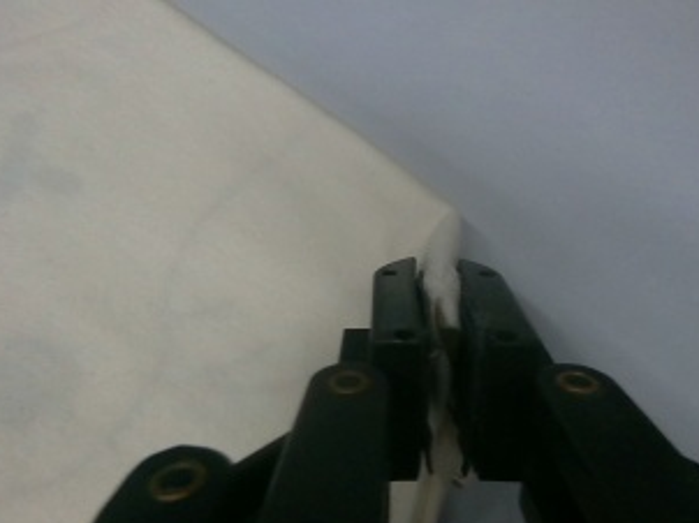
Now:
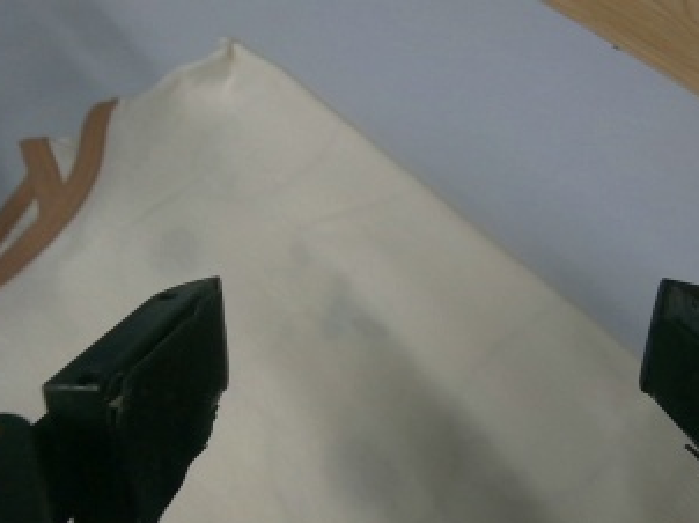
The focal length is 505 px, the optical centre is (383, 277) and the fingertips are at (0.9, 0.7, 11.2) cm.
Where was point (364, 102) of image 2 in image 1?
out of view
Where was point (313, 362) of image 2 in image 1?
out of view
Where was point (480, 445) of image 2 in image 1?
[203, 317]
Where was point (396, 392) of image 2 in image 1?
[88, 262]
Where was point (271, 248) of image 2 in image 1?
out of view
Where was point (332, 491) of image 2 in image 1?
out of view
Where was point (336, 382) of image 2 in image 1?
out of view
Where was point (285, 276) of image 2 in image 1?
out of view
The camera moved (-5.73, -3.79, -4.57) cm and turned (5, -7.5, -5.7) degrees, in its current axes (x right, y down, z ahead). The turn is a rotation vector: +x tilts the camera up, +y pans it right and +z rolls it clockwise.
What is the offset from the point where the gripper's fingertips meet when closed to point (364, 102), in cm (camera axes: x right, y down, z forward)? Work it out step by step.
Same point in image 1: out of view, so can't triangulate
Depth by eye ≈ 23.3 cm
Right of the camera = (x − centre x) × depth ÷ focal length = (364 − 383) × 23.3 ÷ 505 = -0.9 cm
Down from the camera = (y − centre y) × depth ÷ focal length = (102 − 277) × 23.3 ÷ 505 = -8.1 cm
Offset = (right, down, depth) − fingertips = (-0.9, -8.1, 23.3) − (0.9, 0.7, 11.2) = (-1.8, -8.8, 12.1) cm
Between the fingers? no
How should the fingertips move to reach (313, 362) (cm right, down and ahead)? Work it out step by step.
Same point in image 1: out of view, so can't triangulate
Depth by eye ≈ 17.7 cm
Right of the camera = (x − centre x) × depth ÷ focal length = (313 − 383) × 17.7 ÷ 505 = -2.5 cm
Down from the camera = (y − centre y) × depth ÷ focal length = (362 − 277) × 17.7 ÷ 505 = 3.0 cm
Offset = (right, down, depth) − fingertips = (-2.5, 3.0, 17.7) − (0.9, 0.7, 11.2) = (-3.4, 2.3, 6.5) cm
Between the fingers? no
